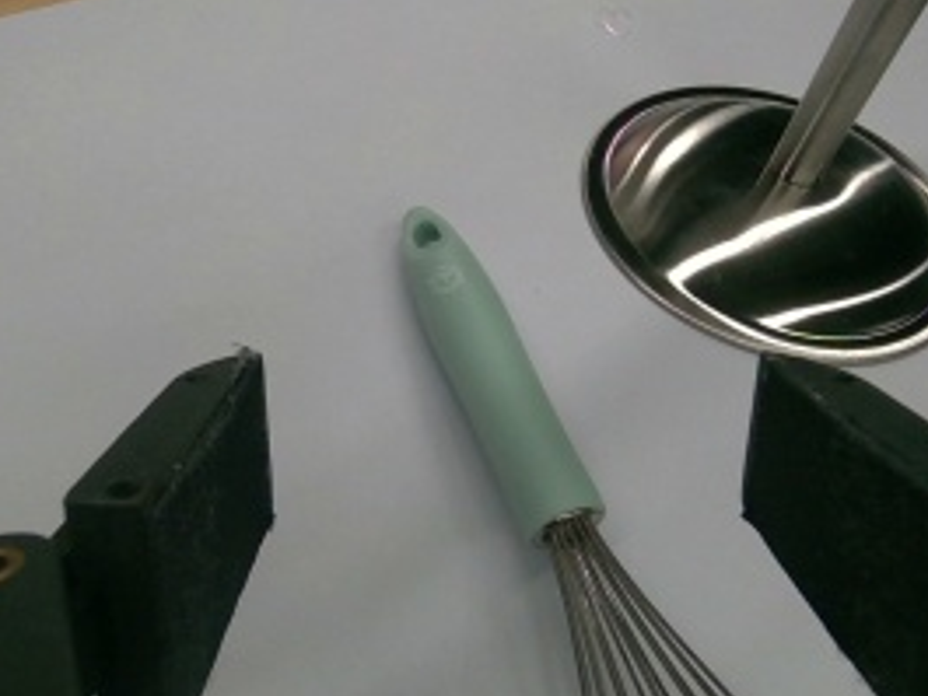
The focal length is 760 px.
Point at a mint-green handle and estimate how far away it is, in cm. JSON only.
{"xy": [541, 473], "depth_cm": 19.2}
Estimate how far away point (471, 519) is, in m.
0.211
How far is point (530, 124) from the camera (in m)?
0.314
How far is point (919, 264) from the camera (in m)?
0.276
